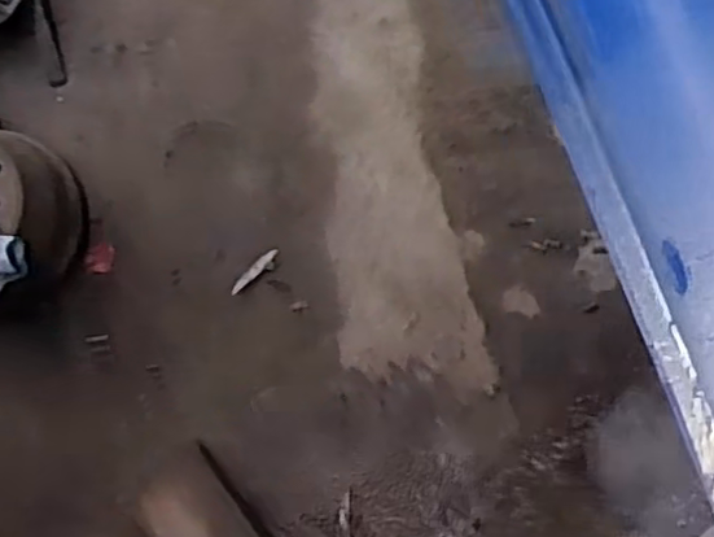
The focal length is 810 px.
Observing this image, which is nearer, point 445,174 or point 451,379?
point 451,379

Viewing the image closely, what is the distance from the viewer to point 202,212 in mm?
1526

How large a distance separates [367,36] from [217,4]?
0.297 meters

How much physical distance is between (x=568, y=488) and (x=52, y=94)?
46.95 inches

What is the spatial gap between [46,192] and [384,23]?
705mm

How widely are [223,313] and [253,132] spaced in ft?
1.166

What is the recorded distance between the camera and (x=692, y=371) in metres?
0.323

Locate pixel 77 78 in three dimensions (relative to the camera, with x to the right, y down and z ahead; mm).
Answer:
(-533, -364, 1627)

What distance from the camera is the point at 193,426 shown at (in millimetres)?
1386

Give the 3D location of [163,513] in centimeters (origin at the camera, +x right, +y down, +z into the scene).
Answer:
(-31.0, 39.5, 134.4)

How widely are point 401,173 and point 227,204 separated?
12.81 inches

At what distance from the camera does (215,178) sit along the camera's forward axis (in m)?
1.543

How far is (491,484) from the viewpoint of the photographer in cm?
134.5

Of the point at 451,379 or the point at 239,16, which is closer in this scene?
the point at 451,379

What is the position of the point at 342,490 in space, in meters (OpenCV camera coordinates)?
(-0.023, 0.375, 1.371)

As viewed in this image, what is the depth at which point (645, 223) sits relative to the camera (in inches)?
12.93

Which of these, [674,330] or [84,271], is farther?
[84,271]

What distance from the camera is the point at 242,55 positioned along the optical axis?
159.1 cm

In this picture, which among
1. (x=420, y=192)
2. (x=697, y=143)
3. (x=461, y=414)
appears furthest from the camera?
(x=420, y=192)

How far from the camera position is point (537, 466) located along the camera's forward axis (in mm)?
1353

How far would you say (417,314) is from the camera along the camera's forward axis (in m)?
1.412

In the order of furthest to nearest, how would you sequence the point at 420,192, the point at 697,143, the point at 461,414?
the point at 420,192 > the point at 461,414 > the point at 697,143

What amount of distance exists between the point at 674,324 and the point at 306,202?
3.950 feet
